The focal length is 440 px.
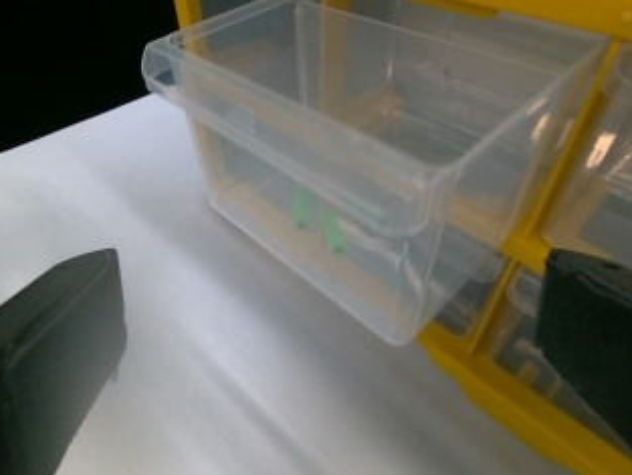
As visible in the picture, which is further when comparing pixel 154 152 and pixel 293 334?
pixel 154 152

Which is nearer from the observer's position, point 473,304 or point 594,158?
point 594,158

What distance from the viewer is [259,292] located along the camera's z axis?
320 millimetres

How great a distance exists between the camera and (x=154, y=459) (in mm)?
237

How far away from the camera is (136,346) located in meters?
0.29

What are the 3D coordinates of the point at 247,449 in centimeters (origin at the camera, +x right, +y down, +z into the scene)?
(-3.9, 11.8, 24.3)

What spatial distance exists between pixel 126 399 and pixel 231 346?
0.232ft

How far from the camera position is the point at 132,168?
42.7 cm

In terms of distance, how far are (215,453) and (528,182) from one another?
0.21m

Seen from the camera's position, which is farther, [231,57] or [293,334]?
[293,334]

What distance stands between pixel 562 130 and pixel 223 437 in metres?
0.23

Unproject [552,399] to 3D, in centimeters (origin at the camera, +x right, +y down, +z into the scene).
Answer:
(12.3, 8.5, 23.7)

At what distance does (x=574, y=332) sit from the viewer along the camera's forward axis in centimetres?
8.5

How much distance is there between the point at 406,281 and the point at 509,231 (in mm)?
63

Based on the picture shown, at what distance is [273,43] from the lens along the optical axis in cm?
19.0

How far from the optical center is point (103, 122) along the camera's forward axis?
0.49 meters

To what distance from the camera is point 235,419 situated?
0.25m

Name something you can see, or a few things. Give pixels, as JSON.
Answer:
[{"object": "clear drawer", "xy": [368, 166]}]
